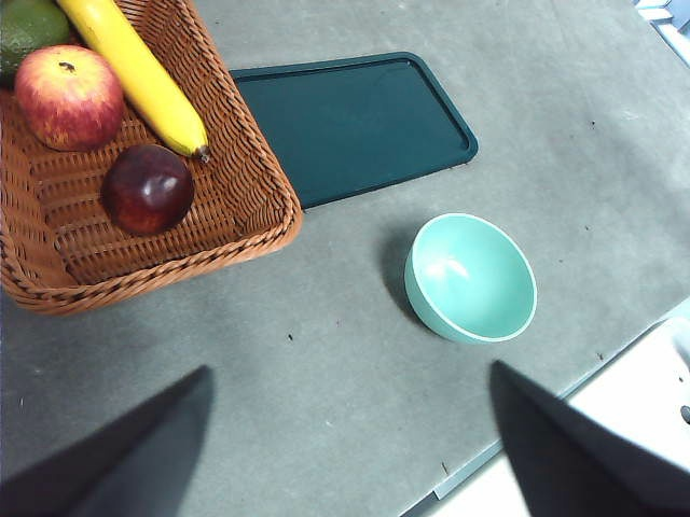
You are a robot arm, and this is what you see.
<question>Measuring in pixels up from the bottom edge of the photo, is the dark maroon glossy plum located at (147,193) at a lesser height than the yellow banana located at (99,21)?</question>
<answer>yes</answer>
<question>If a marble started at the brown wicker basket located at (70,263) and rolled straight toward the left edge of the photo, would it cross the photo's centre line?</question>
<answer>no</answer>
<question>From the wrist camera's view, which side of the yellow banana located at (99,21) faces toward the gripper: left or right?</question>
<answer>right</answer>
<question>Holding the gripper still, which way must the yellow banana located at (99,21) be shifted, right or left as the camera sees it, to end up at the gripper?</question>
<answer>right</answer>
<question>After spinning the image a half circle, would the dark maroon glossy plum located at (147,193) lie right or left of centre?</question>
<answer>right</answer>
